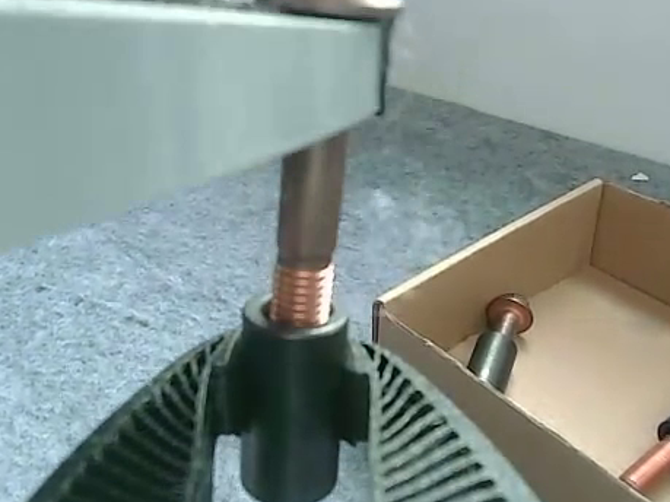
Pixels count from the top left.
what depth is point (416, 425) at
Roughly is fine.

4 inches.

what depth is point (466, 180) at
Roughly is fine.

17 inches.

what depth is point (597, 308) at
Roughly is fine.

13 inches.

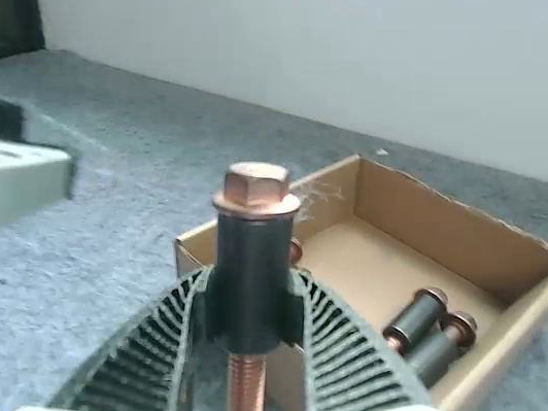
what depth is point (433, 56) at
Roughly is fine.

16 inches.

what depth is point (361, 136) at
Roughly is fine.

19 inches.

what depth is point (320, 160) at
Roughly is fine.

17 inches.

